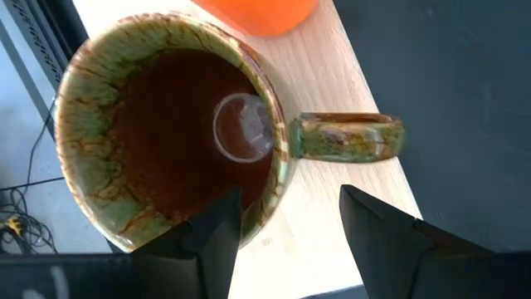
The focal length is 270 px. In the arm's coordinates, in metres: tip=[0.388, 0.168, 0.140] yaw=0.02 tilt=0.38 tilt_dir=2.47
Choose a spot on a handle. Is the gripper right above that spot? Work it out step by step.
Handle: at (348, 138)
Going straight down, the gripper lands at: (320, 163)
Error right in the picture ≈ 0.022 m
Error up in the picture ≈ 0.026 m
Picture right, in the arm's axes = (cos(yaw), sin(yaw)) = (cos(0.02), sin(0.02)) = (1.000, 0.020)
Picture up, in the arm's axes = (-sin(yaw), cos(yaw)) = (-0.020, 1.000)
Move = error right × picture right + error up × picture up = 0.022 × (1.000, 0.020) + 0.026 × (-0.020, 1.000) = (0.021, 0.026) m
Goal = tip + move = (0.388, 0.168) + (0.021, 0.026) = (0.409, 0.194) m
Length of the move = √(0.021² + 0.026²) = 0.033 m
Lined up (within 0.02 m)? 0.033 ≥ 0.02, so no
